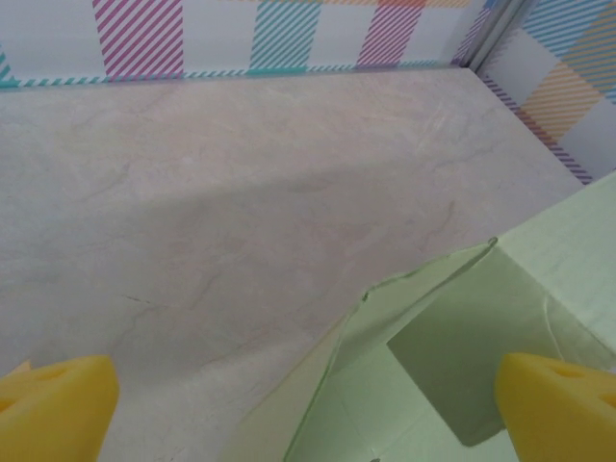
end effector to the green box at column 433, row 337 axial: 15 mm
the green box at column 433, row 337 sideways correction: right: 36 mm
